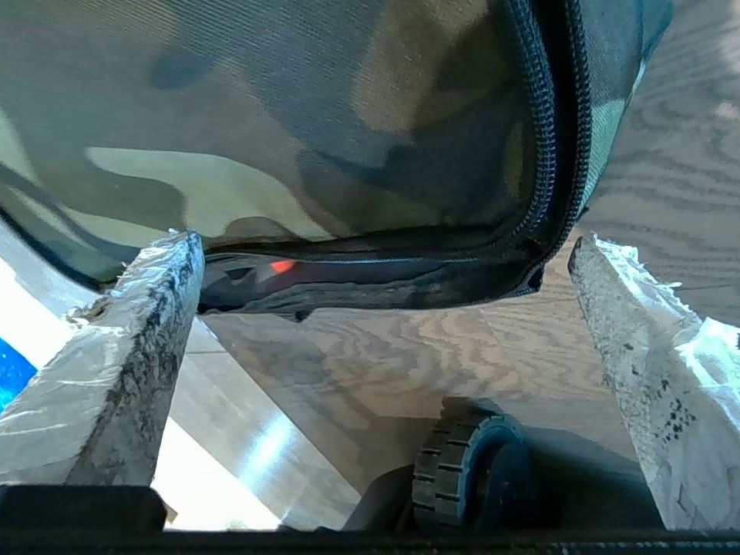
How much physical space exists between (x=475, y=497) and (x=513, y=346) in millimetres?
145

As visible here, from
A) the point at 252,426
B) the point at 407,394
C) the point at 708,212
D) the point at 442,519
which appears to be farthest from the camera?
the point at 252,426

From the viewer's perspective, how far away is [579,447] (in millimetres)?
480

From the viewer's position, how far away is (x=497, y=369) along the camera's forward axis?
1.486ft

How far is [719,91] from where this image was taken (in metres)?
0.24

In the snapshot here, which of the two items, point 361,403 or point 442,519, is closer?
point 442,519

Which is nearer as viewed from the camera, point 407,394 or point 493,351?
point 493,351

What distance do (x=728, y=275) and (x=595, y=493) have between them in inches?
11.71

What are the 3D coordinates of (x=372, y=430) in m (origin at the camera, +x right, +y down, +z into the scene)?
(0.003, 0.205, 0.667)

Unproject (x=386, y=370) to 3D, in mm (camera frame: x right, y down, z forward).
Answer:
(17, 101, 541)

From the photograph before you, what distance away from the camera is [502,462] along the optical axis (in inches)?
18.73

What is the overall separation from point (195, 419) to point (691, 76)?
1005mm

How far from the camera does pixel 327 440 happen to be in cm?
76.1

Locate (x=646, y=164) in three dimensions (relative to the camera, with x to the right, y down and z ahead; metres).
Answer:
(0.148, -0.060, 0.274)

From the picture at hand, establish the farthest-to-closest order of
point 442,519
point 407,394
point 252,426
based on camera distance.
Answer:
point 252,426 → point 407,394 → point 442,519

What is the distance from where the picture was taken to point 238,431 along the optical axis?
922 mm

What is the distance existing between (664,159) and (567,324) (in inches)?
5.75

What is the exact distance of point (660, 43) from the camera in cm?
23.5

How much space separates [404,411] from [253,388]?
0.903 ft

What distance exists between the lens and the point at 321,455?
0.82m

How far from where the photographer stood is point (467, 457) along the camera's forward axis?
1.490 feet

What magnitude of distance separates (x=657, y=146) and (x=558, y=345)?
0.18m

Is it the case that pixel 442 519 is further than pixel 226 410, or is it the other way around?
pixel 226 410
